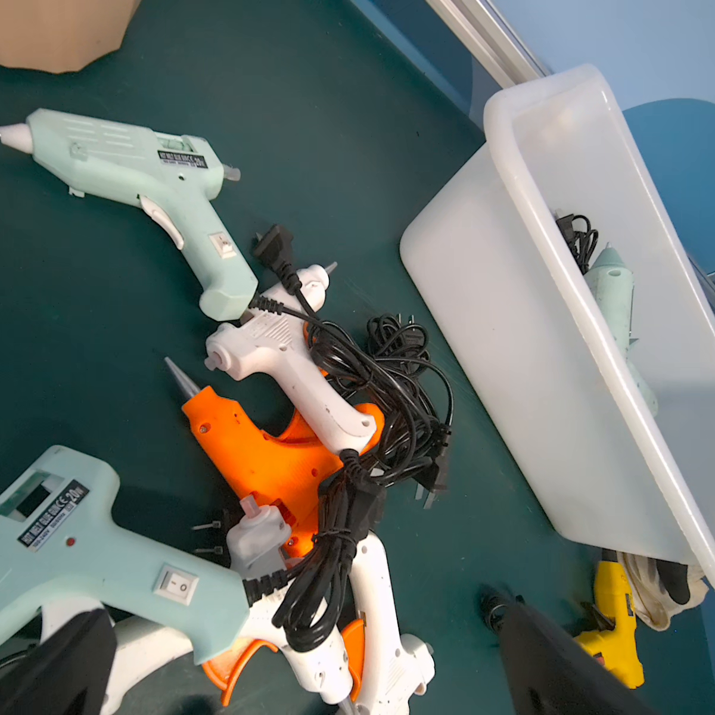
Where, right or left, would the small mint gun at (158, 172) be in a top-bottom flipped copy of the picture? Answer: Left.
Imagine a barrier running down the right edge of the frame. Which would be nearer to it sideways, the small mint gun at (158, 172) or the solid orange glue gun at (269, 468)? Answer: The solid orange glue gun.
